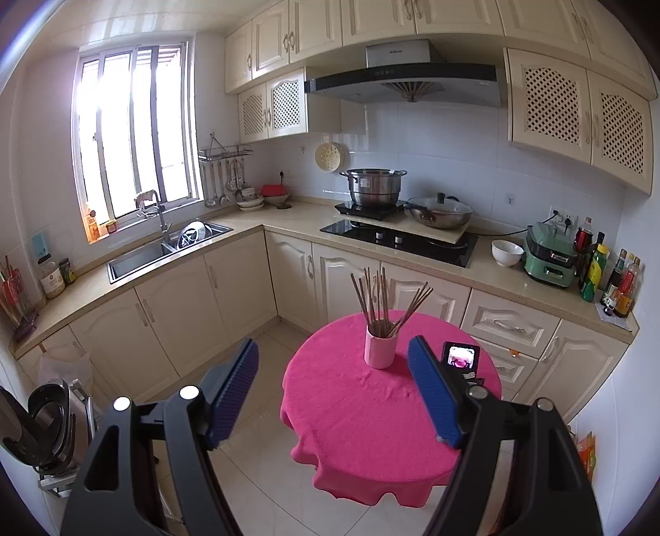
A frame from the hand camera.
Measure the cabinets at x=342, y=280 to the pink cup at x=380, y=345, straight line. Give it in metres. Answer in a sentence.
The Euclidean distance from the cabinets at x=342, y=280 to the pink cup at x=380, y=345 measures 0.711 m.
Which is closer: the surface at x=350, y=439, the cabinets at x=342, y=280? Answer in a sentence.
Of the surface at x=350, y=439 and the cabinets at x=342, y=280, the lower depth value goes to the surface at x=350, y=439.
Of the surface at x=291, y=315 and the round counter at x=371, y=420, which lies nearer to the camera? Answer in a sentence.
Of the surface at x=291, y=315 and the round counter at x=371, y=420, nearest the camera position is the round counter at x=371, y=420.
what is distance of the stove at x=398, y=241 to the camera
Give it in metres. Answer in a sentence.
Measured from the camera, the stove at x=398, y=241 is 1.104 m away.
Compute the norm of the vector from the surface at x=329, y=126 to the stove at x=398, y=241. Give it in metres. Answer in a sentence.
A string stretched from the surface at x=329, y=126 to the stove at x=398, y=241 would measure 0.919 m.
Quick one: the surface at x=434, y=344 nearer the lens than the pink cup at x=380, y=345?
No.
